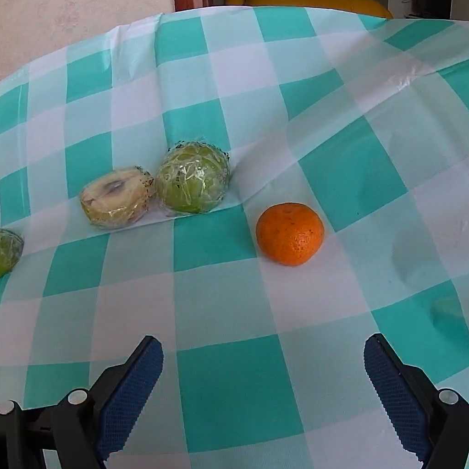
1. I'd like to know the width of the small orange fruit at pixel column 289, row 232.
4.0 cm
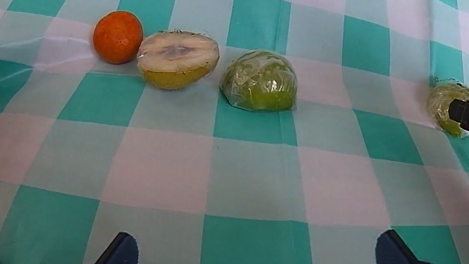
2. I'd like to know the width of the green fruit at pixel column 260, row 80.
5.5 cm
